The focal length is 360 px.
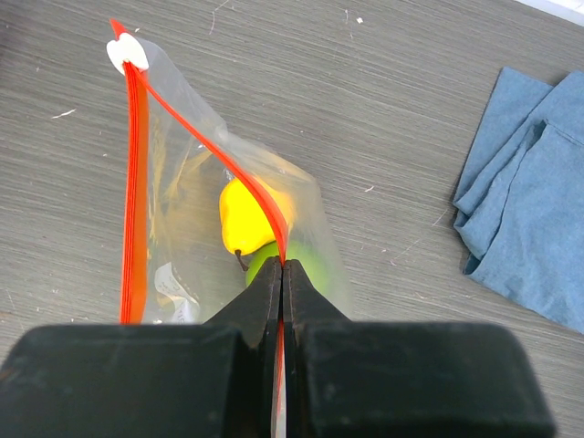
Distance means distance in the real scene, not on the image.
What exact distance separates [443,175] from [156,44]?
0.366 meters

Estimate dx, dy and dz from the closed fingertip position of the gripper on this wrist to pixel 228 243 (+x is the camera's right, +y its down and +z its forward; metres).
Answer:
(-0.051, 0.001, 0.179)

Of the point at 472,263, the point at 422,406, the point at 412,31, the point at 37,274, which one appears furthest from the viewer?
the point at 412,31

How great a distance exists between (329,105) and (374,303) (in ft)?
0.768

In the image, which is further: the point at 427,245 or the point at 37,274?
the point at 427,245

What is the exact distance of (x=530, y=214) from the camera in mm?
415

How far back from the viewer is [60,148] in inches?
14.65

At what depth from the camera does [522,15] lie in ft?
1.547

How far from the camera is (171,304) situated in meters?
0.366

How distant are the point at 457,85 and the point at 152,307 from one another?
0.443 m

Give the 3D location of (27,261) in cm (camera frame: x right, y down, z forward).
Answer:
(-26.1, 3.9, 35.7)

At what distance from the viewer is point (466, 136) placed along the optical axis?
0.441 m

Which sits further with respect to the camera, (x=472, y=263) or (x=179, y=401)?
(x=472, y=263)

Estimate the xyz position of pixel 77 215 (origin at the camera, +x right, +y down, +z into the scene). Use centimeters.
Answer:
(-21.7, -0.8, 36.8)

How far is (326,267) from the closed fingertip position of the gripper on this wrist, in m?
0.253

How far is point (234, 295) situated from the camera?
379mm

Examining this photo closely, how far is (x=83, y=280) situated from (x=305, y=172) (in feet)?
0.852

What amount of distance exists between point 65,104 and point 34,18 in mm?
101

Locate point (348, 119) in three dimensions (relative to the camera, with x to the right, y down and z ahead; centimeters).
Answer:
(7.2, -12.1, 42.1)

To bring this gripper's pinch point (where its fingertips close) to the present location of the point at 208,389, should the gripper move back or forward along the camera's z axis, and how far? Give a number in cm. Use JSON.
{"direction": "back", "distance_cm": 11.5}

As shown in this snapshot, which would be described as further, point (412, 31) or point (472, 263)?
point (412, 31)

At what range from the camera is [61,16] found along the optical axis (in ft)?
1.268

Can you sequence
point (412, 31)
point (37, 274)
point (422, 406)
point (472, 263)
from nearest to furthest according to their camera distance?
point (422, 406)
point (37, 274)
point (472, 263)
point (412, 31)

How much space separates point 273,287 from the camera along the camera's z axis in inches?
4.25

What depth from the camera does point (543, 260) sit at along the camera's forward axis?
0.404m

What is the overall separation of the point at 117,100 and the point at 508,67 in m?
0.479

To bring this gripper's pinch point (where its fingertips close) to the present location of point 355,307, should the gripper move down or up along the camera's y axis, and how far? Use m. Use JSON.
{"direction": "down", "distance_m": 0.076}
